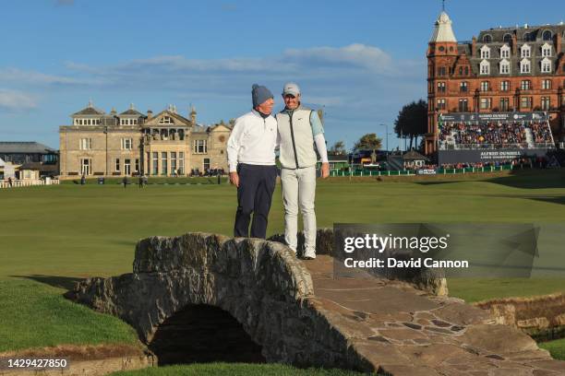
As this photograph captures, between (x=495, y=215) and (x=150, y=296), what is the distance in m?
29.3

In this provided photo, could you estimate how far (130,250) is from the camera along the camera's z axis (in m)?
26.2

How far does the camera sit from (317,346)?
1032 centimetres

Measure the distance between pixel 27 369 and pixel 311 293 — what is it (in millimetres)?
5373

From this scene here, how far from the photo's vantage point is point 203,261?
1313 centimetres

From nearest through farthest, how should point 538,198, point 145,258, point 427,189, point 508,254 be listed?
1. point 145,258
2. point 508,254
3. point 538,198
4. point 427,189

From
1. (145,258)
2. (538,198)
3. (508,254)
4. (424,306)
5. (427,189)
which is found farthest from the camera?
(427,189)

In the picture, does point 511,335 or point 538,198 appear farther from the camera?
point 538,198

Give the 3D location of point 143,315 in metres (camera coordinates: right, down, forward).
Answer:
(-2.38, 2.19, 15.14)

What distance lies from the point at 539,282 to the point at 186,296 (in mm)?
7815

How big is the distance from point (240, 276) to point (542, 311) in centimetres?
655

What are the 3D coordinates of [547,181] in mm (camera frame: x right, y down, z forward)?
(23722, -619, 79062)

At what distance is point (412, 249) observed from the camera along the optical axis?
13.1m

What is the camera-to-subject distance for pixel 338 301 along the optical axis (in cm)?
1115

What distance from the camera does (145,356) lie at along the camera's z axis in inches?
590

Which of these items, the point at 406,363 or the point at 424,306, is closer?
the point at 406,363

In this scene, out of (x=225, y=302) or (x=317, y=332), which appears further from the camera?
(x=225, y=302)

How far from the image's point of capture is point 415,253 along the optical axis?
13000 mm

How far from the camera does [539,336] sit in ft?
50.9

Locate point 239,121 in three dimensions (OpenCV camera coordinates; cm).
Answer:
(-64, -100, 1317)

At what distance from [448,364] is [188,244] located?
208 inches

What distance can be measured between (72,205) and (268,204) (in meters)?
41.2

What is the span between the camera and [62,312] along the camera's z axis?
16109 millimetres
